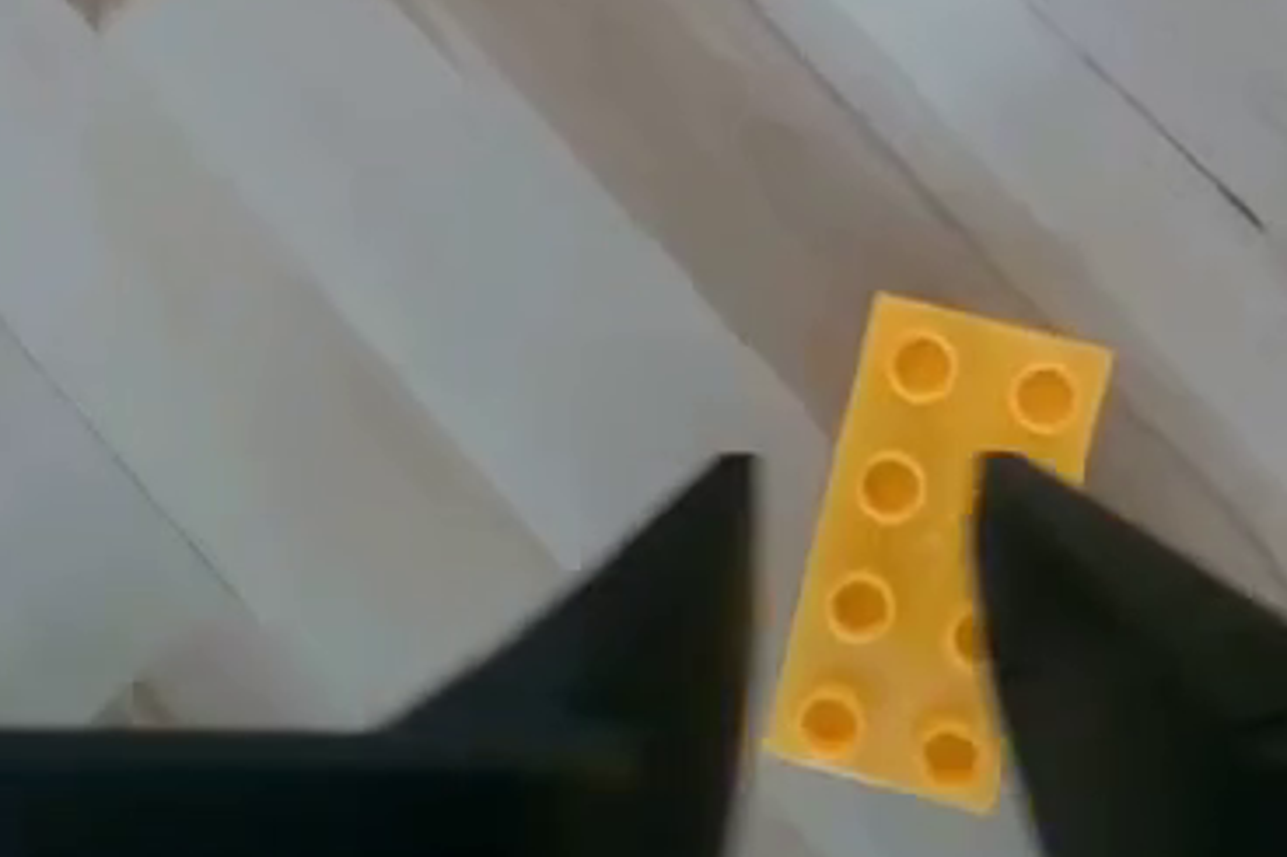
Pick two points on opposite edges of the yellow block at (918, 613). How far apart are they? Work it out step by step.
True size ≈ 6.1 cm
Edges: (873, 783), (996, 323)
Size in pixels = sqrt((996 - 873)^2 + (783 - 323)^2) = 476 px
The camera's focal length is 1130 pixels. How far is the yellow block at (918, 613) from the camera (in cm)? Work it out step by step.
Depth = focal length * true size / size in pixels = 1130 * 6.1 / 476 = 14.5 cm
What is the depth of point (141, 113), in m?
0.178
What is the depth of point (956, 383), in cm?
14.5
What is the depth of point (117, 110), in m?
0.178
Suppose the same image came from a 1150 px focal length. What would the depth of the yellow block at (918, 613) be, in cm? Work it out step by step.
Depth = focal length * true size / size in pixels = 1150 * 6.1 / 476 = 14.7 cm
